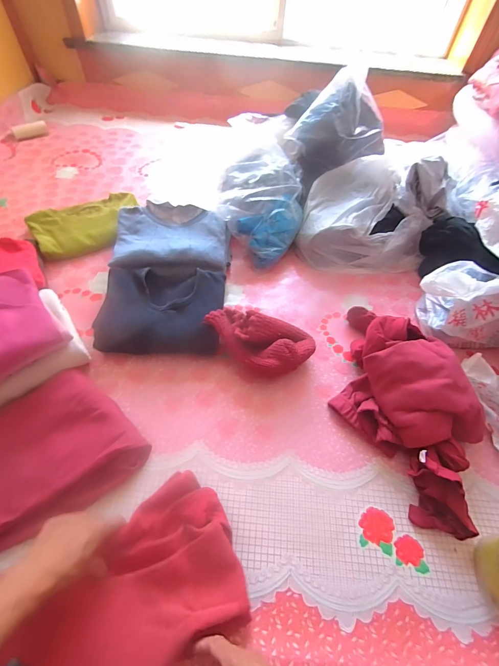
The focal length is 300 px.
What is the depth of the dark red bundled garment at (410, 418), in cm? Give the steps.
Edge pixels: (351, 351), (478, 535)
Actual span ≈ 43.7 cm
Span in pixels = sqrt((478 - 351)^2 + (535 - 351)^2) = 224 px
Distance from the camera = focal length * actual span / span in pixels = 300 * 43.7 / 224 = 58.5 cm
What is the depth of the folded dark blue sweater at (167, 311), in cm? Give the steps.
Edge pixels: (101, 306), (223, 306)
Actual span ≈ 29.1 cm
Span in pixels = 223 - 101 = 122 px
Distance from the camera = focal length * actual span / span in pixels = 300 * 29.1 / 122 = 71.6 cm
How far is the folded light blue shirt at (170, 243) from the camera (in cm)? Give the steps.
Edge pixels: (116, 237), (229, 241)
Actual span ≈ 30.4 cm
Span in pixels = sqrt((229 - 116)^2 + (241 - 237)^2) = 113 px
Distance from the camera = focal length * actual span / span in pixels = 300 * 30.4 / 113 = 80.7 cm
